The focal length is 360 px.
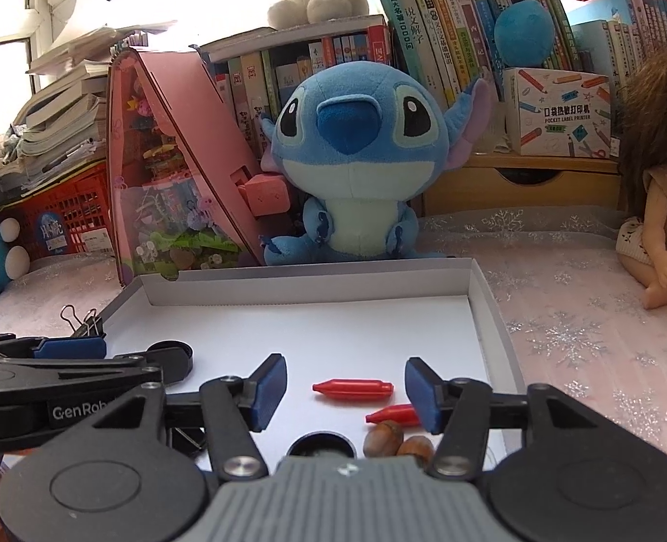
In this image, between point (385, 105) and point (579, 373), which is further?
point (385, 105)

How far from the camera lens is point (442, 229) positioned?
348 millimetres

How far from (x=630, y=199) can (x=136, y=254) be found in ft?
1.723

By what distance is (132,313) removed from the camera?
29.4 centimetres

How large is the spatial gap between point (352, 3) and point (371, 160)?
0.853 ft

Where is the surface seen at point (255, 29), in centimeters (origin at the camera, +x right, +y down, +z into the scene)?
(-9.5, -28.4, 35.0)

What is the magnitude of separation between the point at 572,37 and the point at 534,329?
0.364 metres

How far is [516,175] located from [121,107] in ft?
1.299

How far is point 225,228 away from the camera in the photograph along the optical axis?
309mm

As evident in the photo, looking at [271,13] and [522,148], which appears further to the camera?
[271,13]

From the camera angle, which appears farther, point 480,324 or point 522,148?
point 522,148

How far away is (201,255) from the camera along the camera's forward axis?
331 millimetres

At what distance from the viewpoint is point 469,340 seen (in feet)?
0.735

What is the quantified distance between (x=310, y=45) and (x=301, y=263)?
0.253 meters

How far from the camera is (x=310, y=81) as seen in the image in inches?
10.34

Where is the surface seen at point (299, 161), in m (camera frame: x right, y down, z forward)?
(-0.027, -0.085, 0.274)

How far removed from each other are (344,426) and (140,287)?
24.0cm

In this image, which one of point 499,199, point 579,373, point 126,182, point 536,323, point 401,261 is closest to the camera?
point 579,373

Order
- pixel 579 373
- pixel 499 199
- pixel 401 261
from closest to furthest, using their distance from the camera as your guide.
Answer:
pixel 579 373
pixel 401 261
pixel 499 199

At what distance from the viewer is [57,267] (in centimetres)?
43.1

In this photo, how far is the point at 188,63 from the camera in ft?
0.990

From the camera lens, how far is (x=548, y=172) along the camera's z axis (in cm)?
33.0

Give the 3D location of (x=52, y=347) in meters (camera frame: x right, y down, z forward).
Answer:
(-0.161, 0.043, 0.157)
